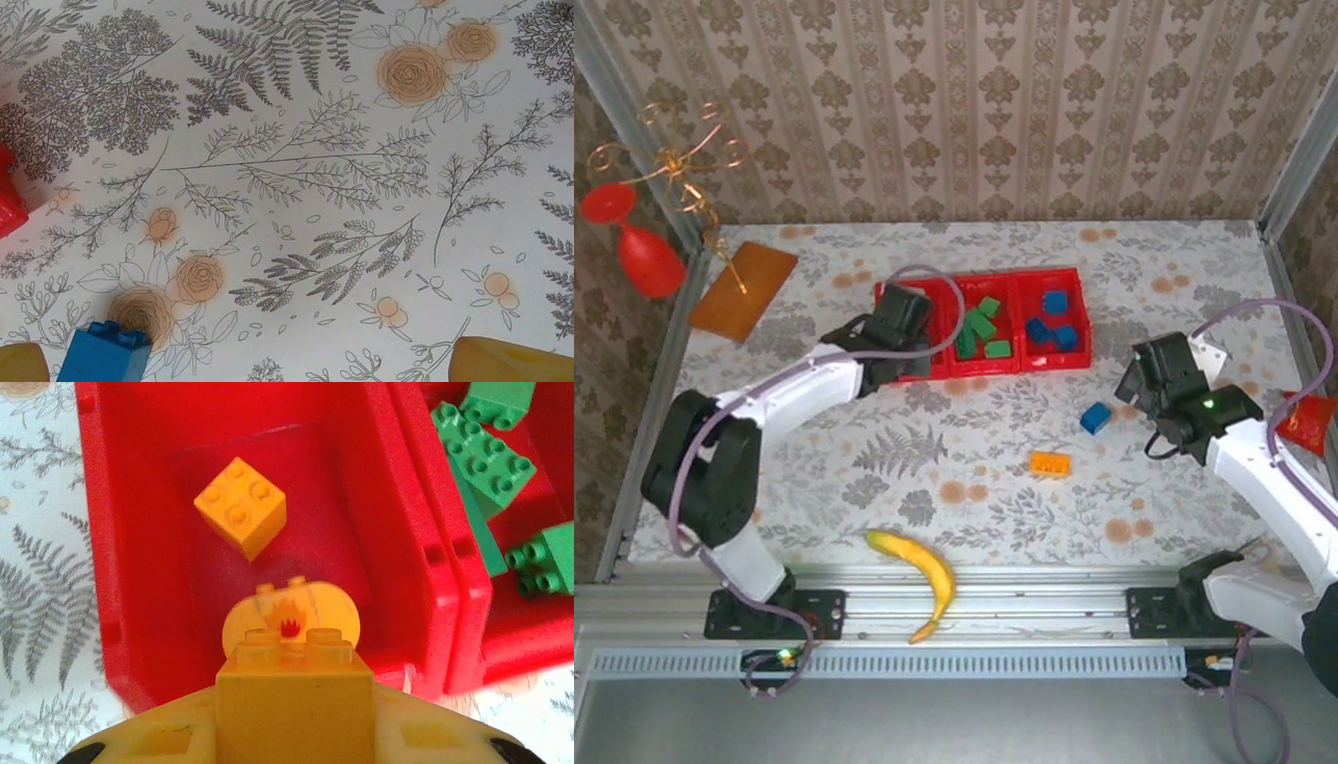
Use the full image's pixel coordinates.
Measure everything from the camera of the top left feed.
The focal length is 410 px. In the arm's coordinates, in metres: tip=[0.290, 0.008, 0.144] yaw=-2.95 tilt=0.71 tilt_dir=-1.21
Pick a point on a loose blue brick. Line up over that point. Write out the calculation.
Loose blue brick: pixel (103, 374)
Where the gripper would land: (281, 335)
Error right in the image ≈ -0.085 m
Error up in the image ≈ -0.016 m
Image right, in the arm's axes = (cos(yaw), sin(yaw)) = (cos(-2.95), sin(-2.95)) = (-0.982, -0.190)
Image up, in the arm's axes = (-sin(yaw), cos(yaw)) = (0.190, -0.982)
Move = error right × image right + error up × image up = -0.085 × (-0.982, -0.190) + (-0.016) × (0.190, -0.982) = (0.080, 0.032) m
New position = tip + move = (0.290, 0.008) + (0.080, 0.032) = (0.370, 0.040) m
Distance to move = √(0.080² + 0.032²) = 0.086 m
Lined up already (within 0.02 m)? 0.086 ≥ 0.02, so no
